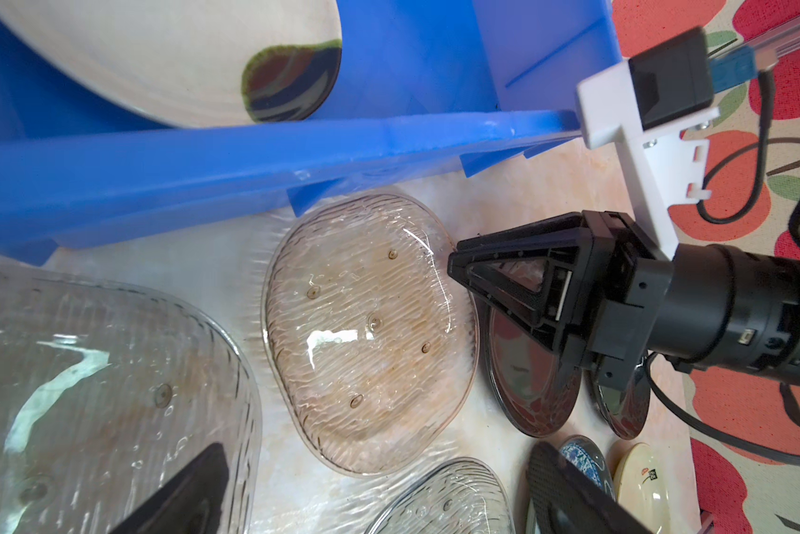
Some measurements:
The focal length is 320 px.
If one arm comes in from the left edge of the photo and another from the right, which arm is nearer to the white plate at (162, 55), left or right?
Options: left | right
left
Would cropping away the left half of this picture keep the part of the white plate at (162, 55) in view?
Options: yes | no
no
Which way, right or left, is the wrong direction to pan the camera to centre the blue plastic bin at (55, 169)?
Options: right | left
right
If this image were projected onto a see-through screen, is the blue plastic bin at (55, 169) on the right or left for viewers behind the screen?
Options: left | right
right
